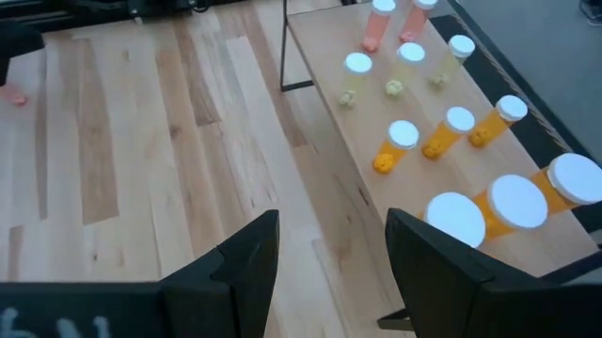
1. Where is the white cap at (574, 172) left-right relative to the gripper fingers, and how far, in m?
right 0.219 m
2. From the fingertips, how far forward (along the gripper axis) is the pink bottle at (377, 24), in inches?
11.7 in
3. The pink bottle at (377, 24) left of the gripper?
no
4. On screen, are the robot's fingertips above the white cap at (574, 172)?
no
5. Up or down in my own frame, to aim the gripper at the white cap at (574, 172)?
down
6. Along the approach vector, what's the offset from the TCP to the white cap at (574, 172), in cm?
14.4 cm
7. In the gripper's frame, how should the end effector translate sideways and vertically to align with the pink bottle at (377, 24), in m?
right 0.075 m, up 0.091 m
